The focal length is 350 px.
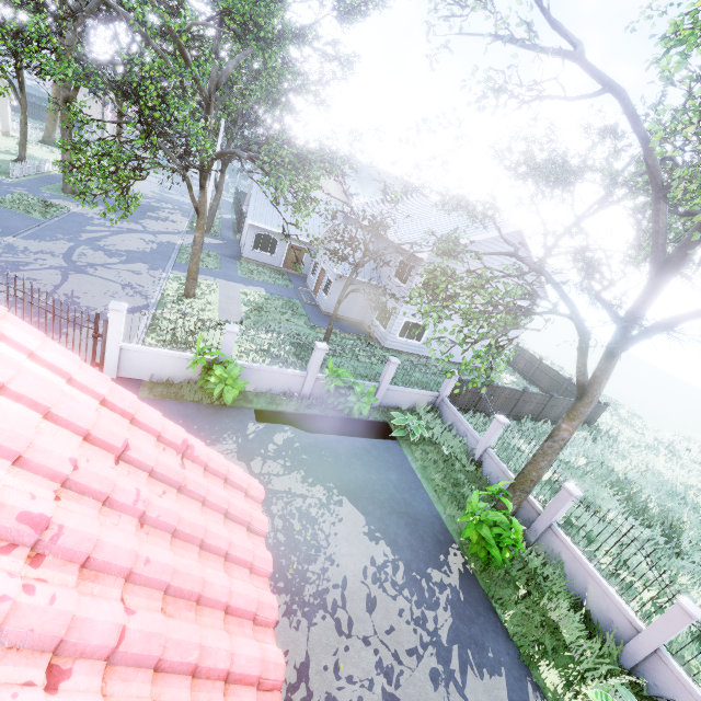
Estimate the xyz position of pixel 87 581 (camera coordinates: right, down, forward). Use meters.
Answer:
(-1.98, 1.73, 2.63)

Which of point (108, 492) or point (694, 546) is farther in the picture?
point (694, 546)

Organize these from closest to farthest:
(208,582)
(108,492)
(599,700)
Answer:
1. (108,492)
2. (208,582)
3. (599,700)

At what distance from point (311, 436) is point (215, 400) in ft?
11.5

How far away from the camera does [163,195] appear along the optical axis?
40.5 m

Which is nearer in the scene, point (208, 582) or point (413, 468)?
point (208, 582)

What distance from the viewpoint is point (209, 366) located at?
1176 cm

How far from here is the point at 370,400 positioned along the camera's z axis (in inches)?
512

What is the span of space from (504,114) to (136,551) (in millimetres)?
9049

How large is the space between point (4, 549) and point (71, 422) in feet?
3.96

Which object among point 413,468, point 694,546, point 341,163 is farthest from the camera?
point 694,546

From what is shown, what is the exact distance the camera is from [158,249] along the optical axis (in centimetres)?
2381

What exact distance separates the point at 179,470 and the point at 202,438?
6968 mm

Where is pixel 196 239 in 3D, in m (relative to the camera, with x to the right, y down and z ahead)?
(-7.57, -5.47, 17.25)

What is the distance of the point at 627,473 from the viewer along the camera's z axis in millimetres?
18781

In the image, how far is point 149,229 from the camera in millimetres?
27016

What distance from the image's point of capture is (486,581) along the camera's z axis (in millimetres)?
9766

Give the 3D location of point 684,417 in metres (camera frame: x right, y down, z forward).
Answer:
(35.27, 7.12, 37.06)

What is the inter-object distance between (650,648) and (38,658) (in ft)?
39.9

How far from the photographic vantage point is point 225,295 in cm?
2061

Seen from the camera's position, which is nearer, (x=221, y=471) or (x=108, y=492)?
(x=108, y=492)

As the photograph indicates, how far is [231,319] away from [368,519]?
1242 cm

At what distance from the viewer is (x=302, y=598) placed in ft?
24.9
